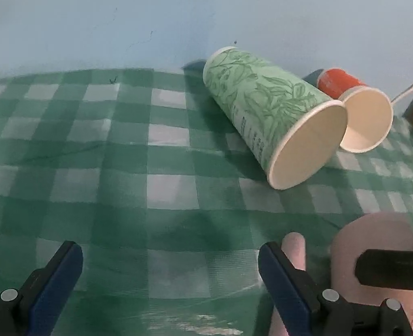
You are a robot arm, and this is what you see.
Along the camera's viewing axis, the green-checked tablecloth near (89, 153) is 17.4 cm out.
The nearer to the camera, of the point at (122, 2) and the point at (119, 73), is the point at (122, 2).
Behind the point at (209, 271), at a greater camera distance, sits the point at (200, 21), by 10.1 cm.
